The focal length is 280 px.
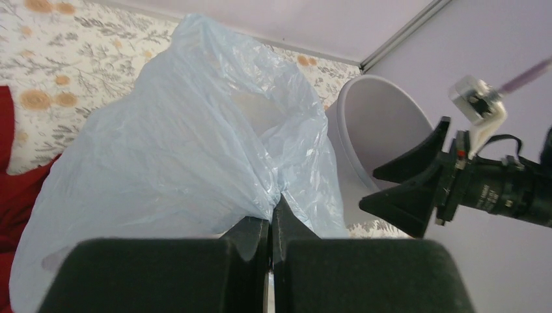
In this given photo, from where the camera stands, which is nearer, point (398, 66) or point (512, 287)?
point (512, 287)

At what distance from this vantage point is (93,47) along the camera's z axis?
0.530 m

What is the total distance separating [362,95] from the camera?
0.499m

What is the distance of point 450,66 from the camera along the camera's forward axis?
78.8 cm

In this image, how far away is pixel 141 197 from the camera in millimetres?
152

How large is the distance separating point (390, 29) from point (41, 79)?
90.1 cm

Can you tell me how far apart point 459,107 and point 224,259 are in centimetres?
30.7

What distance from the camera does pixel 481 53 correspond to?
72.4 cm

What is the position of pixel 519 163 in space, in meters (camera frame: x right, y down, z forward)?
(0.248, 0.004, 0.284)

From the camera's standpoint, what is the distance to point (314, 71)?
33.30 inches

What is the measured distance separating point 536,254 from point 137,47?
1.004 metres

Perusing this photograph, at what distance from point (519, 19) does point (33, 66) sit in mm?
1021

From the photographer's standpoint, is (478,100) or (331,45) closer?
(478,100)

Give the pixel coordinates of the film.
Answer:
[181,130]

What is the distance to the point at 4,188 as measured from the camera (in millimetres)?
363

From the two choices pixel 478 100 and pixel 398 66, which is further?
pixel 398 66

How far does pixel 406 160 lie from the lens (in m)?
0.374

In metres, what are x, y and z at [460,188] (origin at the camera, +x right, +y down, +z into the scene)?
(0.184, 0.029, 0.279)
